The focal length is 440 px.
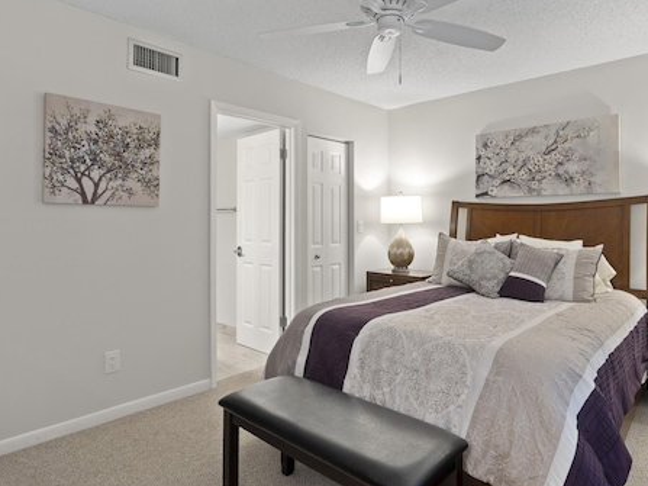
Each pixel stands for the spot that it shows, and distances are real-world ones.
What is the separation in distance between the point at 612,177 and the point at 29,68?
4011mm

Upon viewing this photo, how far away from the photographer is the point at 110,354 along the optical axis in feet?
9.76

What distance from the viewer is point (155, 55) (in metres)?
3.09

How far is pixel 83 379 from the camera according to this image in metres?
2.87

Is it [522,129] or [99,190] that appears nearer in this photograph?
[99,190]

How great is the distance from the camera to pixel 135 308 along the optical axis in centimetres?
308

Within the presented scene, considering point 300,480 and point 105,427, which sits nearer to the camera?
point 300,480

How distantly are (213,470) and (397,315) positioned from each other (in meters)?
1.21

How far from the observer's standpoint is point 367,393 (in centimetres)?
201

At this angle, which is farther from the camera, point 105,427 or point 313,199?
point 313,199

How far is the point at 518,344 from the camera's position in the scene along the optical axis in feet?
5.72

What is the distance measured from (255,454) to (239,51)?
8.98 ft

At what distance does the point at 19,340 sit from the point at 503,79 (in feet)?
13.1

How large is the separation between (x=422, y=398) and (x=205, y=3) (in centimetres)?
247

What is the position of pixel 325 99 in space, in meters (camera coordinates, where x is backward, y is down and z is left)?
(-4.25, -1.41, -0.03)

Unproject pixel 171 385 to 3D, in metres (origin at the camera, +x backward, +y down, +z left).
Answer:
(-3.27, 1.00, 1.06)

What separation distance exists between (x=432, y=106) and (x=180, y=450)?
3757mm

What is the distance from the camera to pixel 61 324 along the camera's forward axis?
9.11ft

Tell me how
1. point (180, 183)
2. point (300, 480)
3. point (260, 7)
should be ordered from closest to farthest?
point (300, 480) < point (260, 7) < point (180, 183)

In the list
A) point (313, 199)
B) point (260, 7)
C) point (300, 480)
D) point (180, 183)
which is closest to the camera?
point (300, 480)

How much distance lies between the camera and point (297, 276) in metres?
4.05

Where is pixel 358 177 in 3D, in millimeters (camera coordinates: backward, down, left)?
(-4601, -699, -385)

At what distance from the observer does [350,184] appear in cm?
460
